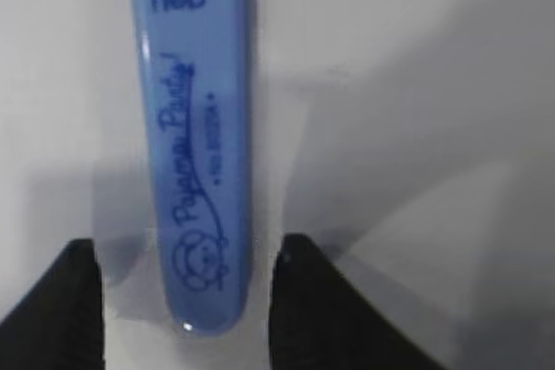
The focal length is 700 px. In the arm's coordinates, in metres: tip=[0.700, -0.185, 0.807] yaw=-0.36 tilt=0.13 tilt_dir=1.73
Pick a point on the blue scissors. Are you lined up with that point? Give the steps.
Blue scissors: pixel (191, 151)
Spot straight below the gripper: (184, 254)
Offset right in the picture ~ 0.001 m
Offset up in the picture ~ 0.019 m
Picture right, in the arm's axes = (cos(yaw), sin(yaw)) = (cos(-0.36), sin(-0.36)) = (0.936, -0.352)
Picture up, in the arm's axes = (-sin(yaw), cos(yaw)) = (0.352, 0.936)
Move = offset right * picture right + offset up * picture up = 0.001 * (0.936, -0.352) + 0.019 * (0.352, 0.936) = (0.008, 0.017) m
Goal = tip + move = (0.700, -0.185) + (0.008, 0.017) = (0.708, -0.168) m
Length of the move = sqrt(0.008**2 + 0.017**2) = 0.019 m
Lined up (within 0.02 m)? 0.019 < 0.02, so yes
